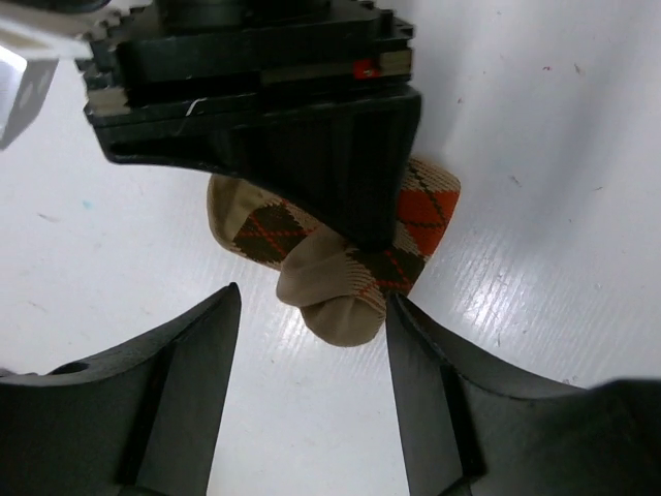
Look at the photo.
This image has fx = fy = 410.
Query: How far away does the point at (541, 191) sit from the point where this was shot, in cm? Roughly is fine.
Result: 21 centimetres.
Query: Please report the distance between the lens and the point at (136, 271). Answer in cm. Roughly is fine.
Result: 26 centimetres.
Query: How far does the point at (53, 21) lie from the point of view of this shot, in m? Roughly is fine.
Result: Close to 0.12 metres.
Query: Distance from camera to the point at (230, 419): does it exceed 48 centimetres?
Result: no
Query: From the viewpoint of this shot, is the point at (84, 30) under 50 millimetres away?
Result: no
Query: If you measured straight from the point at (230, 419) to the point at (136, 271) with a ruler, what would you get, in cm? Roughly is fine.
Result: They're about 11 centimetres apart.
